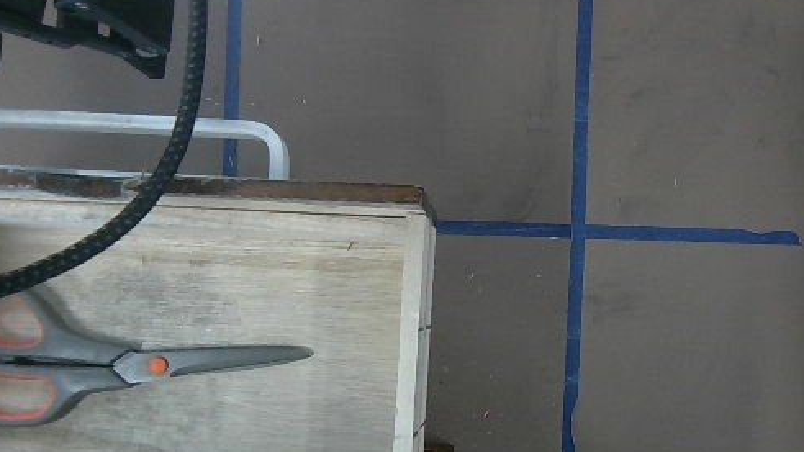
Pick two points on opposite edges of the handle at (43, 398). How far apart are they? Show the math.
Actual span: about 3.2 cm
Opposite edges: (41, 422), (47, 365)
Span in the image = sqrt((47 - 41)^2 + (422 - 365)^2) = 57 px
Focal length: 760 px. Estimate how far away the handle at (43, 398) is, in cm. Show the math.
Distance from the camera = focal length * actual span / span in the image = 760 * 3.2 / 57 = 42.7 cm
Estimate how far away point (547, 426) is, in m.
0.538
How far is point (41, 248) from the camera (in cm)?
41.8
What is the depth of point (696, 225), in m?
0.531
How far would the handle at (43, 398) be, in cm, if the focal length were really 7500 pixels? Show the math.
Distance from the camera = focal length * actual span / span in the image = 7500 * 3.2 / 57 = 421.1 cm
